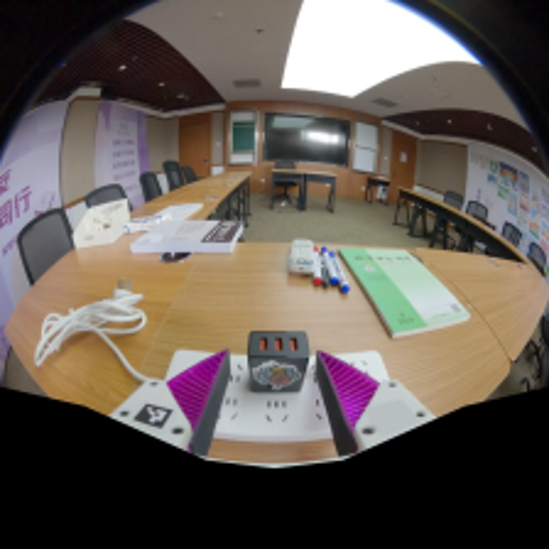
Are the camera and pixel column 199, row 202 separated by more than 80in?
no
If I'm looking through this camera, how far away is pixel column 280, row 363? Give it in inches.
around 5.8in
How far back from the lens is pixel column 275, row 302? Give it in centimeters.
around 33.0cm
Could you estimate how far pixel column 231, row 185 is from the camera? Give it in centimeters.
around 160.4cm
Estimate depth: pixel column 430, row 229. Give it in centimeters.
around 355.4cm
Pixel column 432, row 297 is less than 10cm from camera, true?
no
